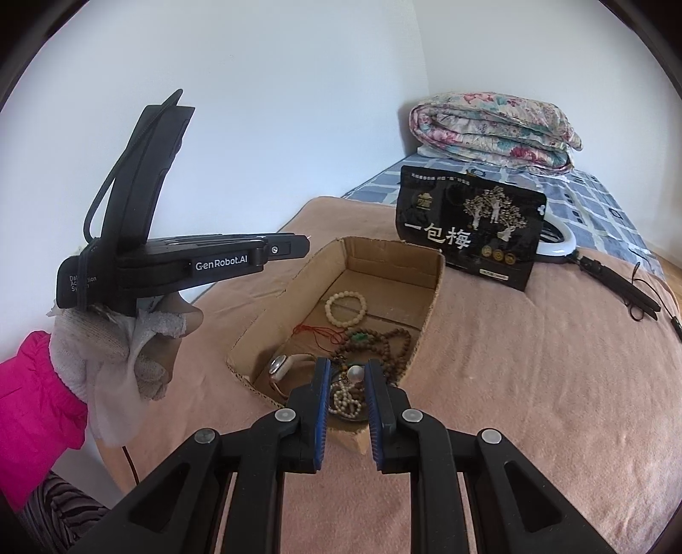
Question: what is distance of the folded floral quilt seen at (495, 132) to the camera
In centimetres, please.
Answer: From the lens, the folded floral quilt seen at (495, 132) is about 76.2 cm away.

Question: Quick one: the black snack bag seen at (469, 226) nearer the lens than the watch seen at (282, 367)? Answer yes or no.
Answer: no

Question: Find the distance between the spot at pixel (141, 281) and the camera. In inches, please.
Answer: The spot at pixel (141, 281) appears at a camera distance of 3.6 in.

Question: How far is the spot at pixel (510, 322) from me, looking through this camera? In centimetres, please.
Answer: The depth of the spot at pixel (510, 322) is 29.7 cm.

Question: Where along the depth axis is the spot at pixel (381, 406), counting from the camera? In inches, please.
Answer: The camera is separated from the spot at pixel (381, 406) by 3.1 in.

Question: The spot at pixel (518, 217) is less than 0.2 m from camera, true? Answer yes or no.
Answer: no

